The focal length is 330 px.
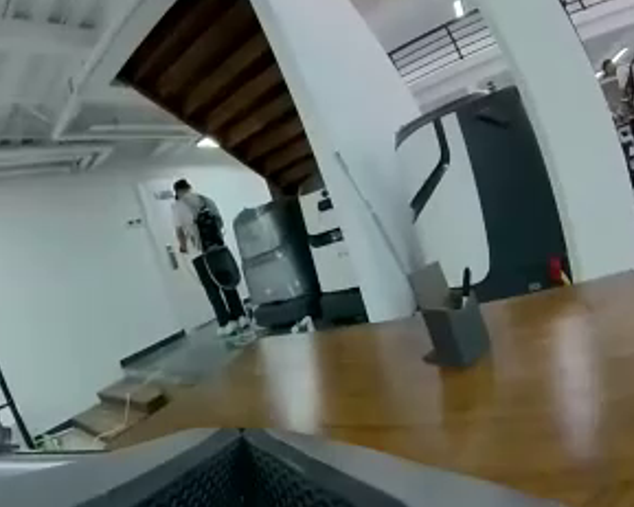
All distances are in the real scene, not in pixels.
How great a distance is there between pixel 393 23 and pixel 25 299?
728.4 cm

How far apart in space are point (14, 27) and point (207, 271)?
8.157 feet

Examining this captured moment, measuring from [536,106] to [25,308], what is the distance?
3.636 m

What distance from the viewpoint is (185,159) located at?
4158 millimetres

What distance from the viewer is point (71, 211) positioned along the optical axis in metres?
2.797

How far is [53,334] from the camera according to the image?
2.396m

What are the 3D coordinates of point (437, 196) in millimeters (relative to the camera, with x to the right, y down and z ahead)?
(564, -261, 1539)

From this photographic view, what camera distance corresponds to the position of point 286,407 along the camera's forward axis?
55.3cm

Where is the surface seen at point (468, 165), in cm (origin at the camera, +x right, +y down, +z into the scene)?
(66.9, -37.7, 141.9)

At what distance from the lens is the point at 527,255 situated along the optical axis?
1350mm

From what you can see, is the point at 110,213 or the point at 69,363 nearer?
the point at 69,363

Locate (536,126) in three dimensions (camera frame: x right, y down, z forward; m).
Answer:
(0.732, -0.407, 0.999)

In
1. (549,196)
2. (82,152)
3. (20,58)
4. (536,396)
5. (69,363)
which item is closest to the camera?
(536,396)

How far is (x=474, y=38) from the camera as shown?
5141 mm

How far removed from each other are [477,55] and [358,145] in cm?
513.5

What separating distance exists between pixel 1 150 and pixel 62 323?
1758mm

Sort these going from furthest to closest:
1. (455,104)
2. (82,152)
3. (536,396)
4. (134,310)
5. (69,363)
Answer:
(134,310) → (82,152) → (69,363) → (455,104) → (536,396)

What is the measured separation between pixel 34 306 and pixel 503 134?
3600 millimetres

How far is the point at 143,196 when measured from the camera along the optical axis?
11.638 feet

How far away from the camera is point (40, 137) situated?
249.1 cm

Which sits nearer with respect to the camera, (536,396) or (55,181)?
(536,396)

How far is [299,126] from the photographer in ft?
9.480

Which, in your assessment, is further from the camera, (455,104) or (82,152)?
(82,152)
